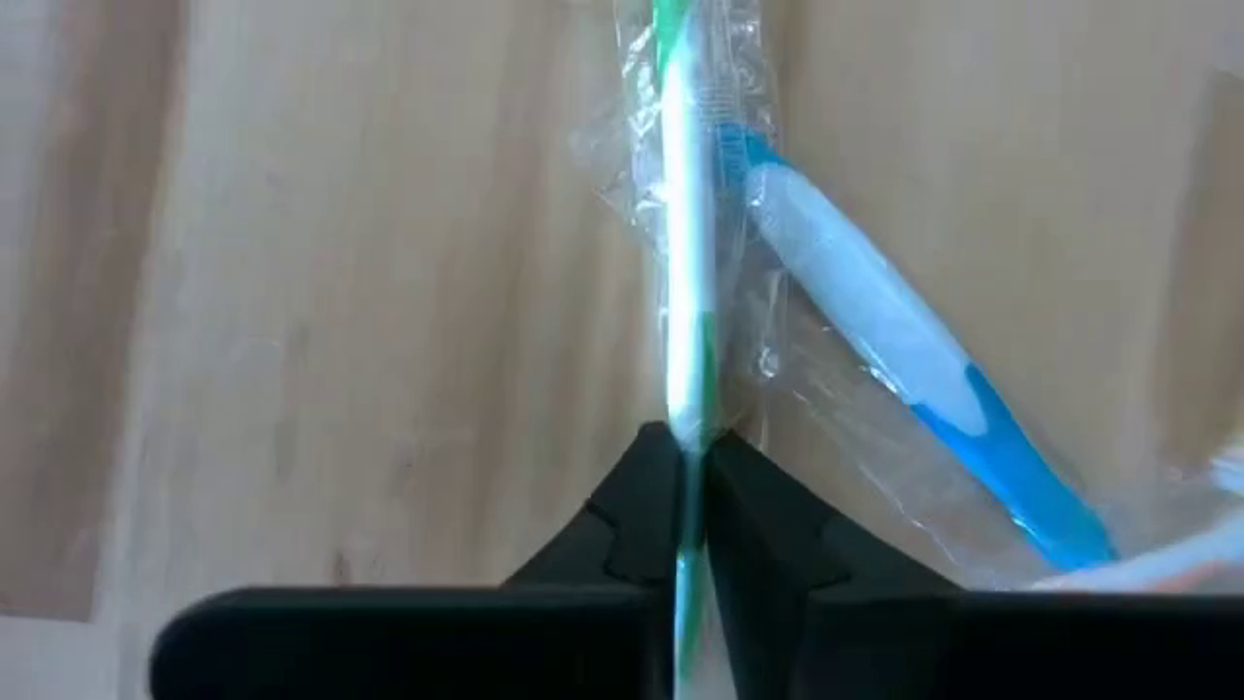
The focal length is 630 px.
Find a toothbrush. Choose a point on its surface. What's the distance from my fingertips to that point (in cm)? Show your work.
Where the fingertips would meet: pixel (684, 465), depth ≈ 11.0 cm
Toothbrush: pixel (862, 292), depth ≈ 11.0 cm
Forward = object depth − fingertip depth = 11.0 − 11.0 = 0.0 cm
Right of the fingertips ≈ 3.1 cm
Down from the fingertips ≈ -3.0 cm
Total distance = √(forward² + right² + down²) = √(0.0² + 3.1² + (-3.0)²) = 4.3 cm
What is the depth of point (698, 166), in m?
0.105
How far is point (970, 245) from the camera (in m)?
0.118
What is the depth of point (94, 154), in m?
0.094
